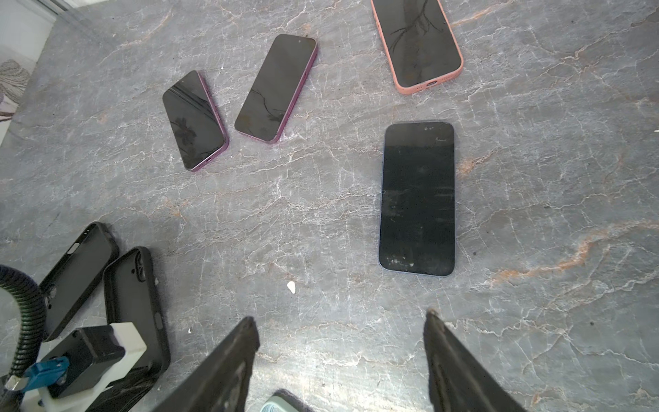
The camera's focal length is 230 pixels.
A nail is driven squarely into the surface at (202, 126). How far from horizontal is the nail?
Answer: About 88 degrees.
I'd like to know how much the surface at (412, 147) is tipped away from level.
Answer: About 2 degrees.
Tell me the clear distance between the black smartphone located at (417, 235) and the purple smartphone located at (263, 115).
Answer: About 13 centimeters.
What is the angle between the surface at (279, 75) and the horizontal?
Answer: About 1 degree.
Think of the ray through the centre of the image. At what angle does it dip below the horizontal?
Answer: About 69 degrees.
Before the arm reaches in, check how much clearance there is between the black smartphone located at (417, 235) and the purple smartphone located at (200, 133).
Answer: About 21 centimeters.
